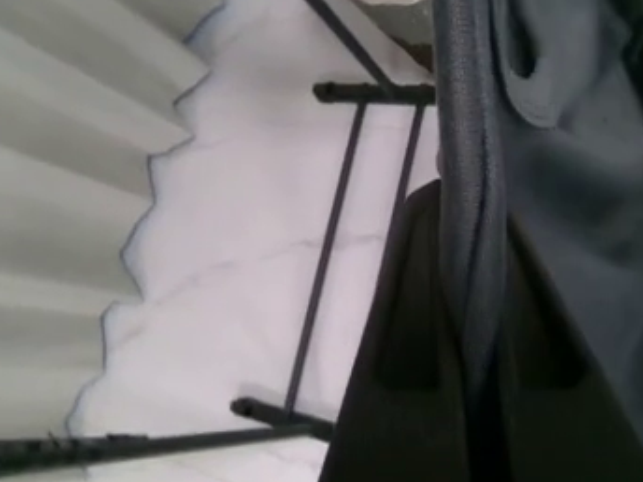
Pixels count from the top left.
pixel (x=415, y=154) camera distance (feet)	4.1
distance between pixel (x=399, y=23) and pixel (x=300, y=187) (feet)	1.5
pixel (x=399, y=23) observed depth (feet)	3.4
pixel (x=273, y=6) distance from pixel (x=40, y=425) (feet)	3.7
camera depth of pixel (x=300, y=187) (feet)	4.5
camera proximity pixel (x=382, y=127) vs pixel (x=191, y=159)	pixel (x=382, y=127)
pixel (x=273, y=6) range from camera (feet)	5.0
